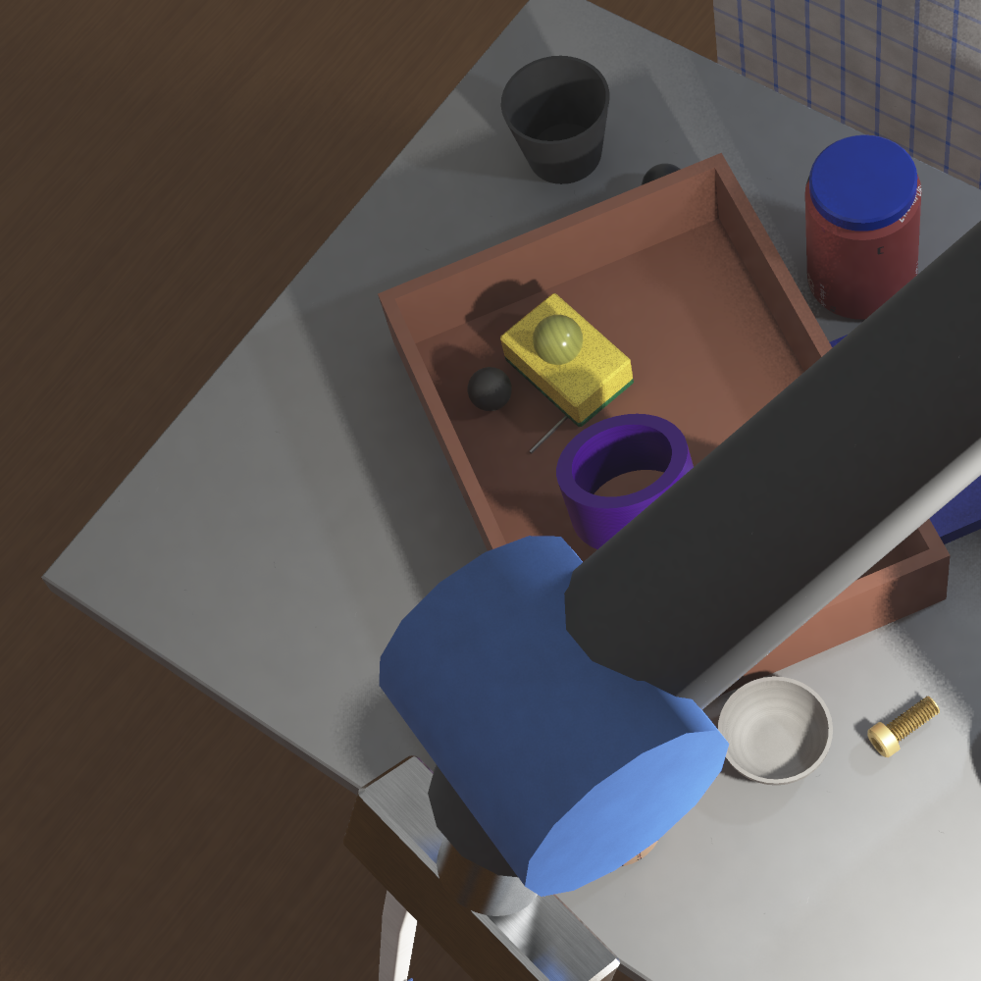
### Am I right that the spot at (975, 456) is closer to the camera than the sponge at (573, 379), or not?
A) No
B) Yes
B)

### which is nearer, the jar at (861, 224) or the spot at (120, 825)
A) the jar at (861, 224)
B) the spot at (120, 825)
A)

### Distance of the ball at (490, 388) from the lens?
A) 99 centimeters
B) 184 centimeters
B)

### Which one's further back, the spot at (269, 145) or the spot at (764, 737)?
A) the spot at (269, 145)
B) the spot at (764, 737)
A)

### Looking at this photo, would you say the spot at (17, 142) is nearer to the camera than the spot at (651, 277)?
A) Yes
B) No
B)

